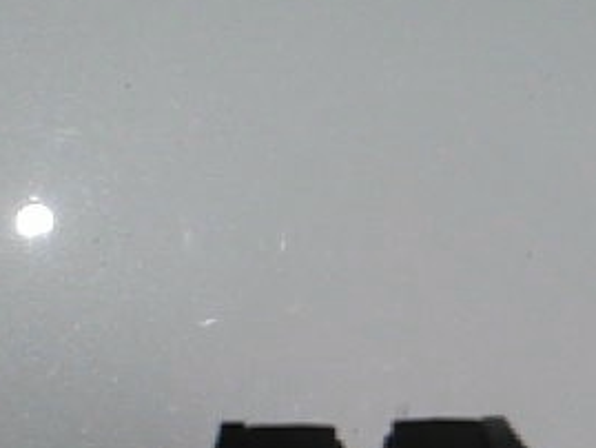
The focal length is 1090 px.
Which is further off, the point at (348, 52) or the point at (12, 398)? The point at (348, 52)
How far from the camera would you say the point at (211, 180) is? 35.6 cm
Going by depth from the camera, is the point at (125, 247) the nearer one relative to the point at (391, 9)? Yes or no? Yes
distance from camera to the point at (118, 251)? 34.0 cm
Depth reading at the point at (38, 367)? 31.8 cm
